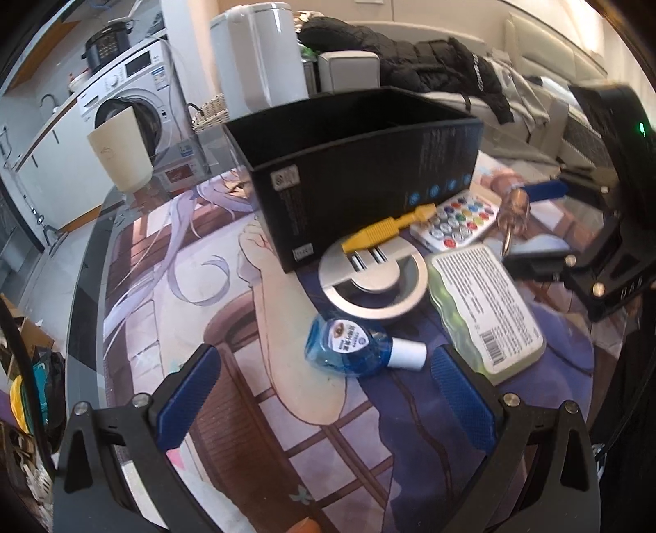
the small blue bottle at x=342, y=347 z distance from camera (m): 0.106
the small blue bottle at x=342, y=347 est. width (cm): 2.5
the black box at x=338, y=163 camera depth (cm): 11.8
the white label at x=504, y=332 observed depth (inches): 3.9
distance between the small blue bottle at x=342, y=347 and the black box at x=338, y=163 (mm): 88
